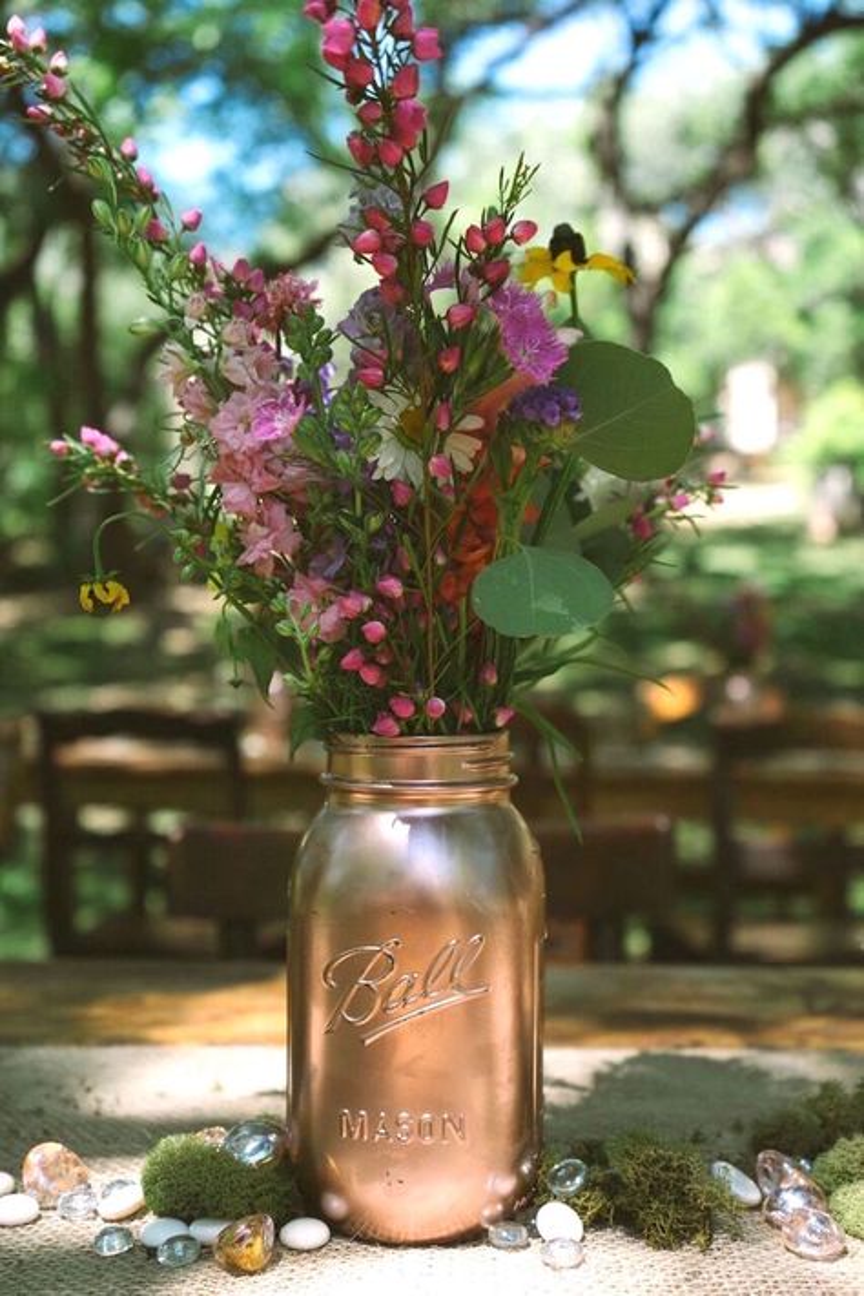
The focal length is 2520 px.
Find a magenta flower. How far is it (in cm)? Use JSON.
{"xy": [527, 334], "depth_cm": 84.2}
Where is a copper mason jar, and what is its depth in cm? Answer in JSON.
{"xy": [416, 992], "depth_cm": 86.1}
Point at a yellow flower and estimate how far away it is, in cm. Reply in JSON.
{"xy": [569, 268], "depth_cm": 92.5}
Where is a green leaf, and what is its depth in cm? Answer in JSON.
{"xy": [627, 412], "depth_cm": 88.2}
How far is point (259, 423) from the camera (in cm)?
85.0
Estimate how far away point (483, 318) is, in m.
0.858
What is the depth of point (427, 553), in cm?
86.7
